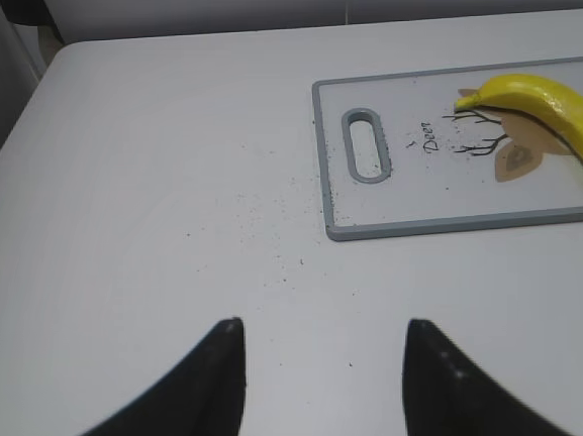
In the direction the gripper is pointing, how far off is the banana at (x=565, y=112)? -> Moving straight along its axis, the tool tip reaches the level of the banana at (x=565, y=112) after 36.6 cm.
How far to the side of the end effector does the board at (x=337, y=159) lie? -> The horizontal offset in the image from the tool tip to the board at (x=337, y=159) is 1.8 cm right.
would 20 cm of forward travel leave the gripper short of the board at (x=337, y=159)
Return a boolean. -> true
Say whether the arm needs to shift left or right to align with the banana at (x=565, y=112). -> Aligning the TCP with the banana at (x=565, y=112) requires a shift to the right.
